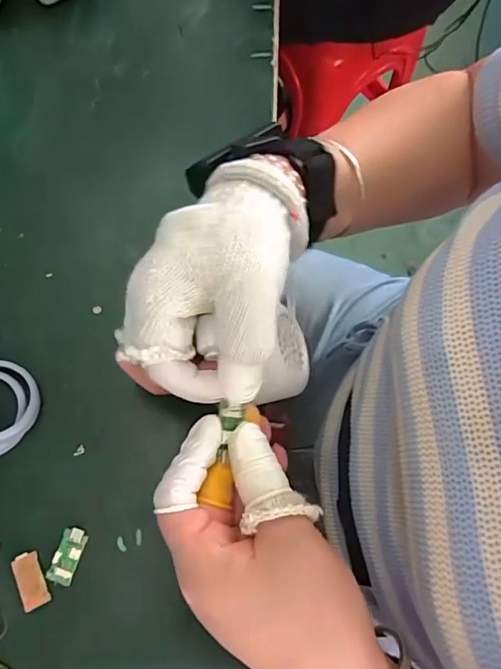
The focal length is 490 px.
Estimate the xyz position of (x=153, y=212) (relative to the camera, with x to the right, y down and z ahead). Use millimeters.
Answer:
(-79, -91, 370)

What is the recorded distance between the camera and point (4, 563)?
285mm

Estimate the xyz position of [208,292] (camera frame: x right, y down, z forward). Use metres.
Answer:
(-0.024, -0.019, 0.240)

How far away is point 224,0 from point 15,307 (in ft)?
1.09

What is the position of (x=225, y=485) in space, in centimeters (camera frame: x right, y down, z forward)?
(-1.6, 7.7, 24.0)

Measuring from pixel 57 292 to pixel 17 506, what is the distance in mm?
152

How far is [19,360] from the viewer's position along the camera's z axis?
32.7 centimetres

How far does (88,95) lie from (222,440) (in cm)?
33.1

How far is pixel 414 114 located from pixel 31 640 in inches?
15.90

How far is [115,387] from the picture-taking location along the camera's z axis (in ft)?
1.06

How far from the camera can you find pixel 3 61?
1.372ft

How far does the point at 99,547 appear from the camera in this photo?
0.29 meters

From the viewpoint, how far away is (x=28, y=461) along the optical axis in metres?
0.31

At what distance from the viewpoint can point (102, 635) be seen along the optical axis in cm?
27.9

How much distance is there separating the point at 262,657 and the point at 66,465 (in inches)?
6.89

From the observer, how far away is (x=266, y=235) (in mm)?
246

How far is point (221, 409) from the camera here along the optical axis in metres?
0.25
